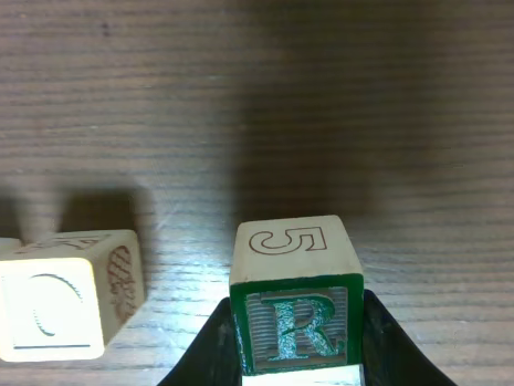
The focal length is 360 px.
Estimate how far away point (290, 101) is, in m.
0.116
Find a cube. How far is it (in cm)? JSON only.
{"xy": [296, 280], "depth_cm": 7.5}
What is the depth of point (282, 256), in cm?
8.4
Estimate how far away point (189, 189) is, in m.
0.121
